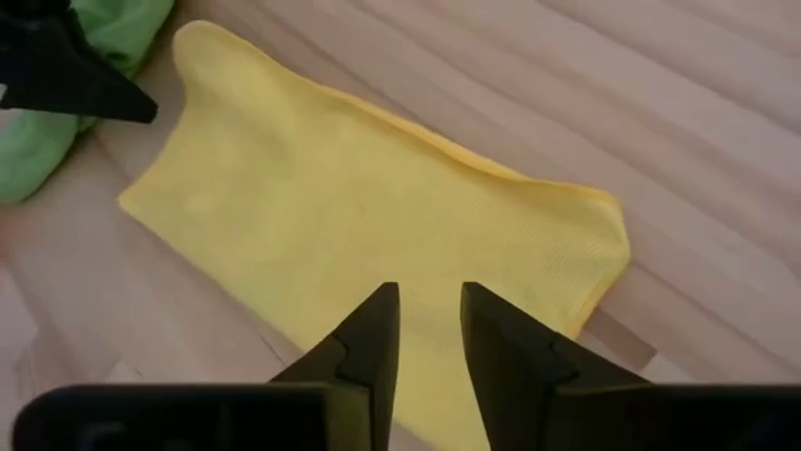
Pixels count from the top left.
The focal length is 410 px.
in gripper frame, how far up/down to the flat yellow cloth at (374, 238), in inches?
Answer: 1.3 down
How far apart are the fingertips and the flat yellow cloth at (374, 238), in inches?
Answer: 5.2
